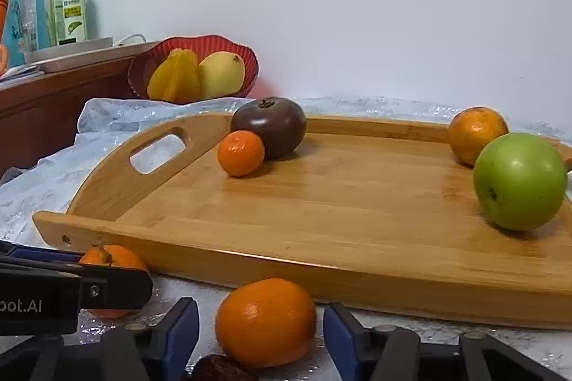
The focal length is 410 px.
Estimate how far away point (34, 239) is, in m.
0.270
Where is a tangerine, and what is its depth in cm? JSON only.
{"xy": [266, 323], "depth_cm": 14.8}
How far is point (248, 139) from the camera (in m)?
0.307
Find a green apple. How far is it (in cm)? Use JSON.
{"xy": [520, 177], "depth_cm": 18.9}
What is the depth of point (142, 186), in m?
0.301
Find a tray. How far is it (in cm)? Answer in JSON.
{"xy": [370, 219], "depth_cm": 24.6}
